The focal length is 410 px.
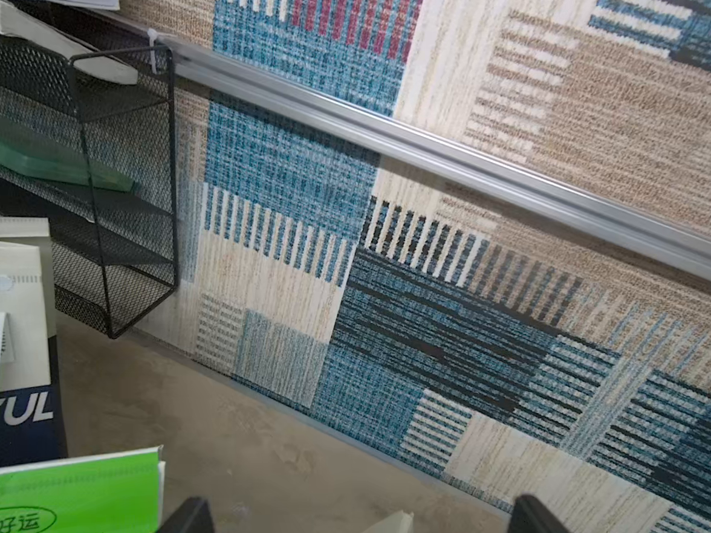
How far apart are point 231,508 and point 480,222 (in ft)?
1.315

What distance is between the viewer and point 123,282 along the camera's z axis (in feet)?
2.006

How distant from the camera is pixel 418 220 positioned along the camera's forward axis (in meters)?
0.466

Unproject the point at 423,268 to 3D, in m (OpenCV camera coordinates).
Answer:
(0.081, 0.004, 0.485)

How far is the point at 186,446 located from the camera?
0.485 metres

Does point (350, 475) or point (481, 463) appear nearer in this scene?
point (350, 475)

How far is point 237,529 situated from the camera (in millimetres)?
421

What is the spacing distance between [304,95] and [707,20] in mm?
339

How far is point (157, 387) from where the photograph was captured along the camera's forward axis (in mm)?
548

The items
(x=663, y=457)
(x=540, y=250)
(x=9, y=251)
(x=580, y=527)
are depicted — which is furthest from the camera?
(x=580, y=527)

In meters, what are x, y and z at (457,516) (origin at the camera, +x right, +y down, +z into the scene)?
(0.133, 0.302, 0.507)

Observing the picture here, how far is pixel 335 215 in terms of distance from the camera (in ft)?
1.629

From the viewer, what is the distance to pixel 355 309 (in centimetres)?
53.2

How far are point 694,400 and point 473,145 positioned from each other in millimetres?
357

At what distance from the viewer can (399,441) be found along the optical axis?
1.892ft

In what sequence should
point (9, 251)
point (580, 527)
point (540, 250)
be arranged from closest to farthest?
point (9, 251)
point (540, 250)
point (580, 527)

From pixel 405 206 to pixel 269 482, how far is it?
0.344 meters

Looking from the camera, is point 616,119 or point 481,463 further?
point 481,463

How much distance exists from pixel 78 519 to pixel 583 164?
452mm

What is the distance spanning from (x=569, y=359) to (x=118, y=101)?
21.63 inches

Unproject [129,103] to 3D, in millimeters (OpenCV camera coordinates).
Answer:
(-229, -153, 426)

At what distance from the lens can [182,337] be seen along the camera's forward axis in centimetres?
63.1

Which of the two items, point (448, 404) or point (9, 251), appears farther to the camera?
point (448, 404)
